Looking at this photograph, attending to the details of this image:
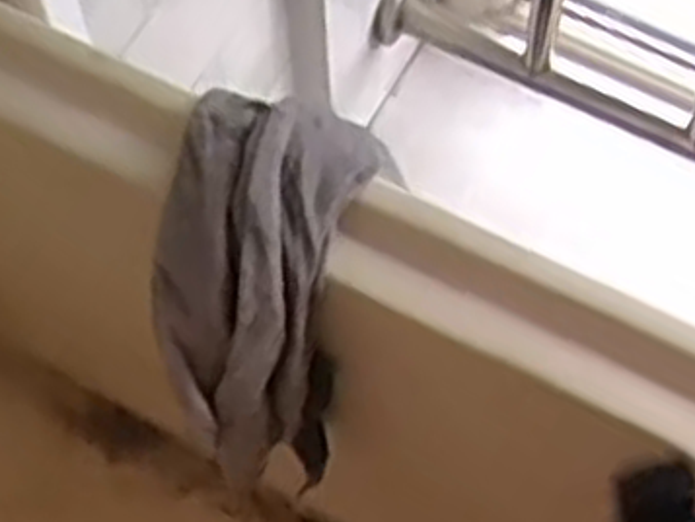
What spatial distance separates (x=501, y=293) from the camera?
1.774 feet

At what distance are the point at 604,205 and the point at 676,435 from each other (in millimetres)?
595

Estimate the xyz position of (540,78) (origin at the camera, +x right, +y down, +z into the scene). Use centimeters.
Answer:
(14.6, -13.7, 103.2)

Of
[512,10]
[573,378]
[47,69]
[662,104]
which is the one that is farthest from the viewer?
[512,10]

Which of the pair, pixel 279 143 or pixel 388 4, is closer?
pixel 279 143

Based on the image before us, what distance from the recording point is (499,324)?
538 millimetres

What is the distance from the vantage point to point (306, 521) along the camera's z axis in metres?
0.773

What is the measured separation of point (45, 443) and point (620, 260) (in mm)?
526

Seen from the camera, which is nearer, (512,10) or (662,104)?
(662,104)

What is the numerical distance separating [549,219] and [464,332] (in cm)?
63.1

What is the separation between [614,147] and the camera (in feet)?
3.436

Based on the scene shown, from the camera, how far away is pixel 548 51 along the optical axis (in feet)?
3.342

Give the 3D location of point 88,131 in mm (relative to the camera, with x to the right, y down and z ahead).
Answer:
(-110, -55, 583)

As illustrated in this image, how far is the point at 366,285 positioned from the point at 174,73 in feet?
2.045

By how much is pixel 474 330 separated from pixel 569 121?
551 millimetres

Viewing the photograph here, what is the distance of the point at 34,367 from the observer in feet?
2.719

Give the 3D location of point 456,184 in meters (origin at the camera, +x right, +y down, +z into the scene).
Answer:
(0.095, -0.067, 1.200)

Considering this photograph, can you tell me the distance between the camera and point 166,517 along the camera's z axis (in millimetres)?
791

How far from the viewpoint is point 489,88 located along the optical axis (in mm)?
1096

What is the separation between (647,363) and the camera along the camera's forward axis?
0.530 meters

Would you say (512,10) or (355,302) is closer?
(355,302)

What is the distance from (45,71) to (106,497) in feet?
1.001

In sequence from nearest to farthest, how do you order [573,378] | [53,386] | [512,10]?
[573,378] → [53,386] → [512,10]
